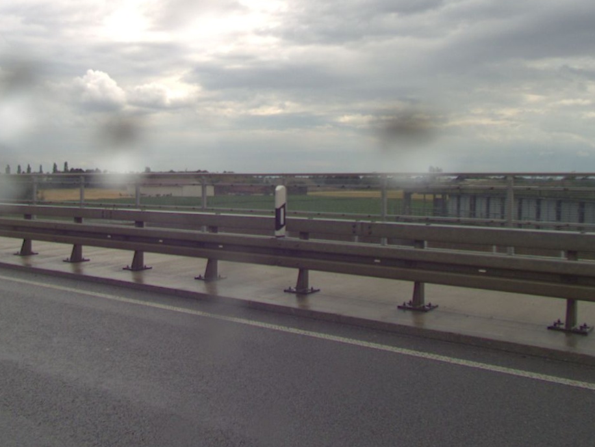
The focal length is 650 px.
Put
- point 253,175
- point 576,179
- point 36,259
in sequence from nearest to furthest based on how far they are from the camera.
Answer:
point 576,179 → point 36,259 → point 253,175

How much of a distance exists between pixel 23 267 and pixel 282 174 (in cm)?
462

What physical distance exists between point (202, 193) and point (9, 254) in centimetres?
378

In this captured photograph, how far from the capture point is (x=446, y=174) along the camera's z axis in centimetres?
999

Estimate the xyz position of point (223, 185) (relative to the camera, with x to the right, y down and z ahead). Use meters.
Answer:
(-1.37, -0.68, 12.05)

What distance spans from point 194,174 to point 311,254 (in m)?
5.68

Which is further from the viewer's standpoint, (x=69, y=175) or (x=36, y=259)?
(x=69, y=175)

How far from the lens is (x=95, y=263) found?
365 inches

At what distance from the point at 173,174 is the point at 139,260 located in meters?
4.09

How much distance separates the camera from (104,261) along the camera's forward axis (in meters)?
9.71

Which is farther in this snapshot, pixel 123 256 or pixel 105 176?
pixel 105 176

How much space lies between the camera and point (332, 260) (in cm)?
705

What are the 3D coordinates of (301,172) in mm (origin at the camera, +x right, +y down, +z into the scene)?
(50, -844, 11265)

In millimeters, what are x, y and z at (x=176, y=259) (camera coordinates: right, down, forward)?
(-1844, 547, 9809)

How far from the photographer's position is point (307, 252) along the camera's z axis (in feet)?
23.8

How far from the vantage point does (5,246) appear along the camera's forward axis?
11.4 m

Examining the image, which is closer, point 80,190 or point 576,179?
point 576,179

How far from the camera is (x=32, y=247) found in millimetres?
10349

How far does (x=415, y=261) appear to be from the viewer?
665cm

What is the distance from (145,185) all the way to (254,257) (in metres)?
6.37

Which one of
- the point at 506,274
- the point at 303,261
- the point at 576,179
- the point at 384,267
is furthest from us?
the point at 576,179

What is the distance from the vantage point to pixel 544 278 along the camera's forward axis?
6.14 metres

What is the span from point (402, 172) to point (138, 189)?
18.5 feet
